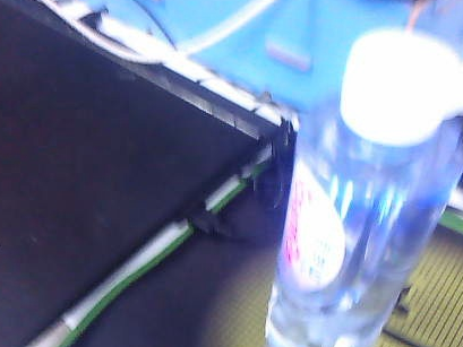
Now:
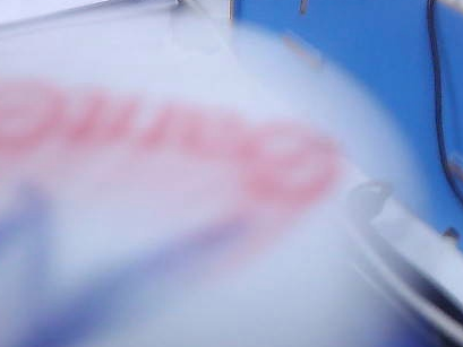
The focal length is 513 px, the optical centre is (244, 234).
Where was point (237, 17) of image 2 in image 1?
out of view
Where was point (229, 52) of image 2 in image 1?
out of view
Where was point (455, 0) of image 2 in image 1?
out of view
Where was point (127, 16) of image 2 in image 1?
out of view
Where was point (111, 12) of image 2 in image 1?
out of view
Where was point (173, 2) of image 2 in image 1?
out of view
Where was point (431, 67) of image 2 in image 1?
out of view
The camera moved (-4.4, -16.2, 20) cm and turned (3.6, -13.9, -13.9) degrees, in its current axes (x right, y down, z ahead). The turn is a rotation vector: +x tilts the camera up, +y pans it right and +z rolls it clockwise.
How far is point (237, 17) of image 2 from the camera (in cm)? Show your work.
Match in image 1: out of view, so can't triangulate
Estimated depth ≈ 41.1 cm
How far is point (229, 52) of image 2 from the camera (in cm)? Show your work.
Match in image 1: out of view, so can't triangulate
Estimated depth ≈ 43.5 cm
